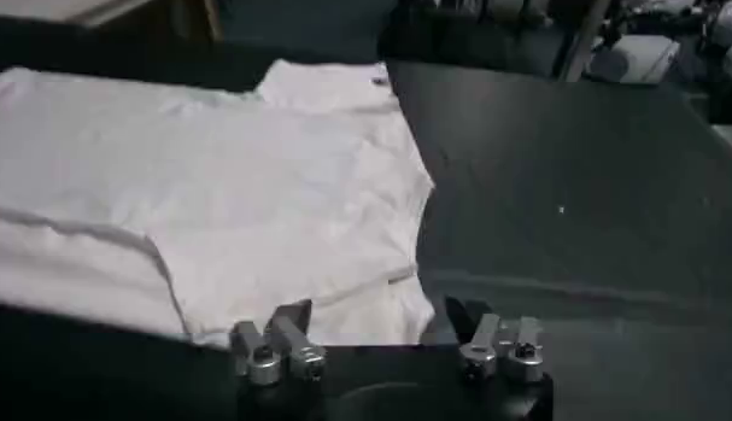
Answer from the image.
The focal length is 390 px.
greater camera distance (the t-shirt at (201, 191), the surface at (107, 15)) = surface at (107, 15)
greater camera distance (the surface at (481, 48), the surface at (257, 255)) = surface at (481, 48)
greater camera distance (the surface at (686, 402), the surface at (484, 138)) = surface at (484, 138)
